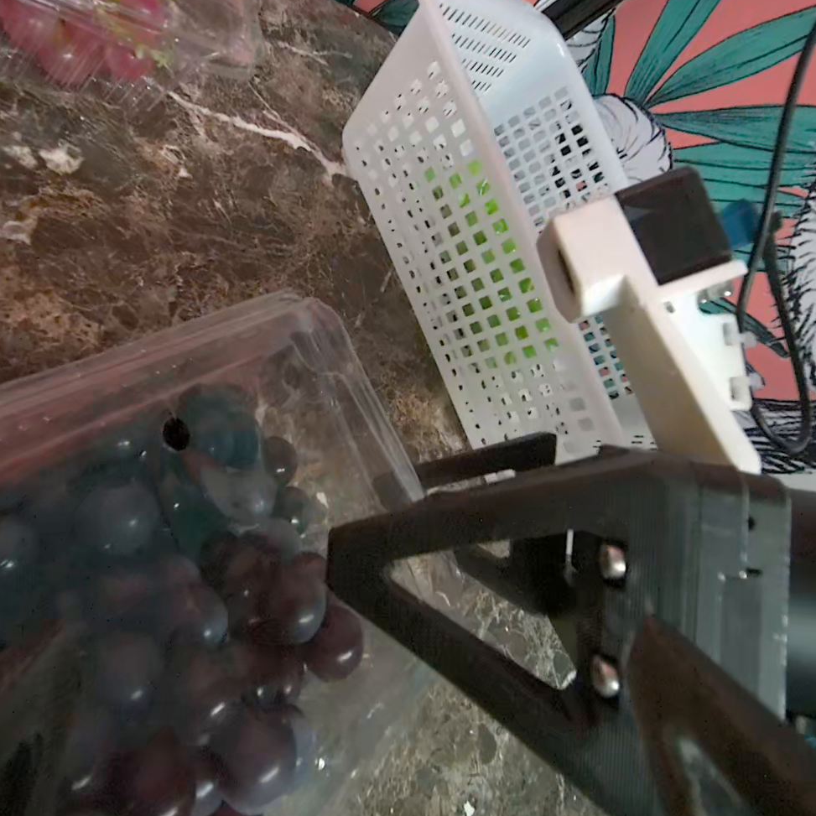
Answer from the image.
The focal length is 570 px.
Prompt: What's the remaining forward stroke to the white perforated basket at (481, 231) (cm)? Just the number.
Response: 23.2

Prompt: Side of the white perforated basket at (481, 231) with respect to the end effector: left or right?
Response: right

